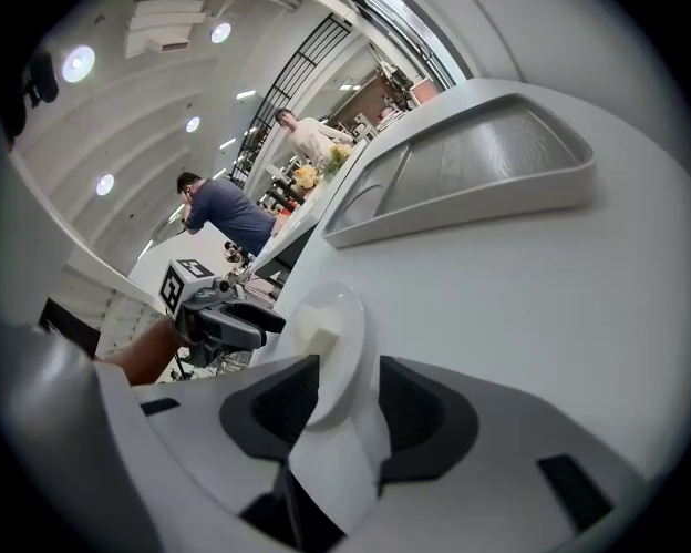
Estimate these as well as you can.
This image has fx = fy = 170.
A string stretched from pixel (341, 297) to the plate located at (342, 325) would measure 31 mm.
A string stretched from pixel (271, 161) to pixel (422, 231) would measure 6060 mm.
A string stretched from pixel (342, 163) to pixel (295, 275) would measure 708 mm.
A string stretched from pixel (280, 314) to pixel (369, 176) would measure 315 mm.
